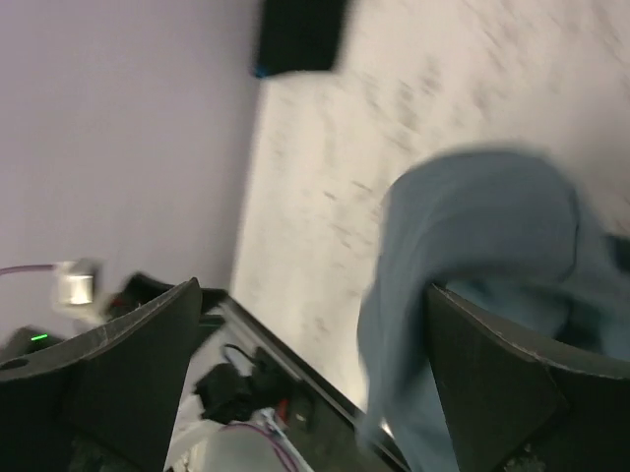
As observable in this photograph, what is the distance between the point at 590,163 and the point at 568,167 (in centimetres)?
1.7

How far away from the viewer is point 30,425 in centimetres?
6.1

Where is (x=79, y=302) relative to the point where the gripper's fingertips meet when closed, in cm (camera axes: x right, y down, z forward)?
(-24.3, 4.8, 25.1)

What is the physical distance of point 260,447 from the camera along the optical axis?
74.8 cm

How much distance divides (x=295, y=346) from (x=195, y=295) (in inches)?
21.94

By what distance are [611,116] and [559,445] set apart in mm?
360

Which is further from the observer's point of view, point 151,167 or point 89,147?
point 151,167

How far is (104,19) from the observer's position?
0.67 metres

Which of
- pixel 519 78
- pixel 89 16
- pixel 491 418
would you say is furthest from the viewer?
pixel 89 16

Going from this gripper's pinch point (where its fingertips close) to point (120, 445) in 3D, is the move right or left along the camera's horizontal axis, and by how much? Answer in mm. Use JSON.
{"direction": "left", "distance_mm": 43}

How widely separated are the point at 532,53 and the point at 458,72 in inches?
3.24

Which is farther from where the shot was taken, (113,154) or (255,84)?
(255,84)

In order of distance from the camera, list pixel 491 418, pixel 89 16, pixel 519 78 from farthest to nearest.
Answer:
pixel 89 16
pixel 519 78
pixel 491 418

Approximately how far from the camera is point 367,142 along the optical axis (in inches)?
21.89

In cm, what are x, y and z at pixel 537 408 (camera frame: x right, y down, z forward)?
(4.2, 3.2, 7.1)

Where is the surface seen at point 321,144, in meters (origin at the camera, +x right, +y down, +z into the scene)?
(0.014, -0.155, 0.641)

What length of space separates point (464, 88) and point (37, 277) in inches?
30.57

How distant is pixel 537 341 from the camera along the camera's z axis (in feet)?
0.29

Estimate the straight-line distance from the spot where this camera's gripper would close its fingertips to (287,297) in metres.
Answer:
0.56

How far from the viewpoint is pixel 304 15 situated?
25.89 inches

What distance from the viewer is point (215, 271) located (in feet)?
3.02

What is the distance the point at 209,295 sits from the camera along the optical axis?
0.50 meters

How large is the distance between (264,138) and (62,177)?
0.38m

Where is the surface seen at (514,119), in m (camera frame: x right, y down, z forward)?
(0.205, -0.120, 0.389)

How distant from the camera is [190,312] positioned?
13.8cm

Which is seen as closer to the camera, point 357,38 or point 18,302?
point 357,38

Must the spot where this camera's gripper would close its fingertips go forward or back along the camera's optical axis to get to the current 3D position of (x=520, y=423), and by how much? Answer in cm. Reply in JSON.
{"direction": "back", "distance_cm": 7.2}
